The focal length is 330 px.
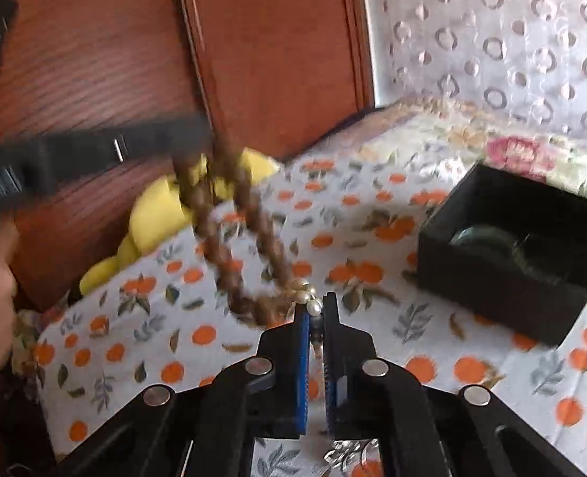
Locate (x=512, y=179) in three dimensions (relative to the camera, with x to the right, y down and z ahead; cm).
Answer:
(19.8, -5.2, 24.5)

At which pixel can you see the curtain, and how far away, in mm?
[556,14], 1008 mm

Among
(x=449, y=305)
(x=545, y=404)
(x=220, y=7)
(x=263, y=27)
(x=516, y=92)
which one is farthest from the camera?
(x=516, y=92)

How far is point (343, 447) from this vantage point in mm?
160

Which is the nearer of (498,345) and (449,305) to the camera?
(498,345)

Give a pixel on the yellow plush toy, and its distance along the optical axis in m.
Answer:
[154, 220], 0.509 m

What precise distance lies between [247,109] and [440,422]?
991 mm

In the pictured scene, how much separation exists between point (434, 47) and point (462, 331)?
7.034 feet

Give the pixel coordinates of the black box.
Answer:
[508,257]

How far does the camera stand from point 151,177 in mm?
803

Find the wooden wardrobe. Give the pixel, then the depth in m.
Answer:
[106,51], 0.603 m

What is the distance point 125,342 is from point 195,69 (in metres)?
0.79

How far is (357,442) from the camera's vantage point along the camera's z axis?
0.16 metres

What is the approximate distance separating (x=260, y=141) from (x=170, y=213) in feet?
1.85

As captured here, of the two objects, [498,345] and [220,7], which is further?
[220,7]

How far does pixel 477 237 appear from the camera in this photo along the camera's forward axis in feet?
0.84

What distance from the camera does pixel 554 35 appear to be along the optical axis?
1098 mm

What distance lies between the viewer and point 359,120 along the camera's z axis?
1.16 metres

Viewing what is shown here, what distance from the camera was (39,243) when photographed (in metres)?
0.62

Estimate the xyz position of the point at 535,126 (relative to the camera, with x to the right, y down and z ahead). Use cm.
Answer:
(148.7, -67.9, 151.2)

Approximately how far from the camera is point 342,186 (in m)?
0.39
